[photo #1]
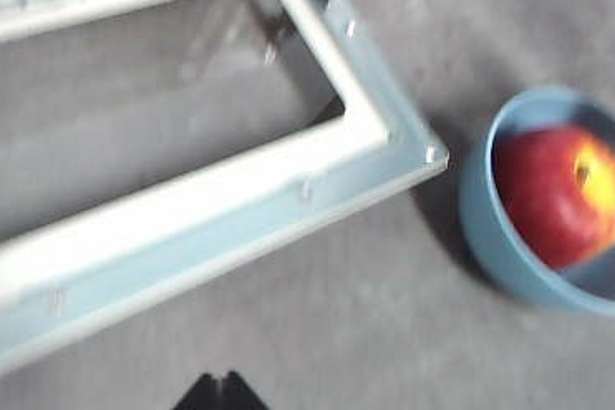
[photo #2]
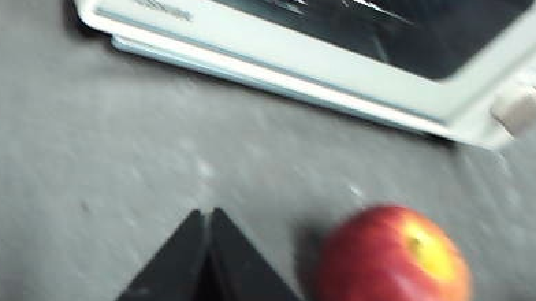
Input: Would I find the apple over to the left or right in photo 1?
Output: right
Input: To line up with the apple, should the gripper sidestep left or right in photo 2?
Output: right
